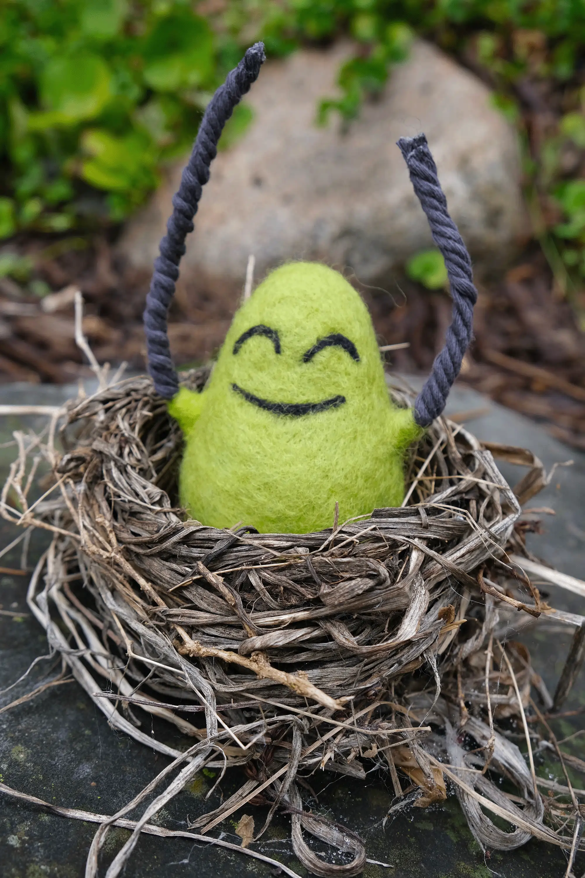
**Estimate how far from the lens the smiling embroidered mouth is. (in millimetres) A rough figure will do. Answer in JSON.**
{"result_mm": 277}

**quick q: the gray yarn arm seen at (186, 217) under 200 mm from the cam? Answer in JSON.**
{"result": false}

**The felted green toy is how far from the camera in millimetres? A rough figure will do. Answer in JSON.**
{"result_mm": 277}

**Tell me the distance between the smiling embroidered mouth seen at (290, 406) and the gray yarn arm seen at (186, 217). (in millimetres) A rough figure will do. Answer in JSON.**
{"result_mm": 55}

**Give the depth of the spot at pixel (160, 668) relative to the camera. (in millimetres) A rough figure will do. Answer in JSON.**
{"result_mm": 263}

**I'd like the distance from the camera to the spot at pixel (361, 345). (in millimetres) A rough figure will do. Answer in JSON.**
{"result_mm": 284}

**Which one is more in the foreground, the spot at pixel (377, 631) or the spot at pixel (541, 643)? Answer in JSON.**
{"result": "spot at pixel (377, 631)"}

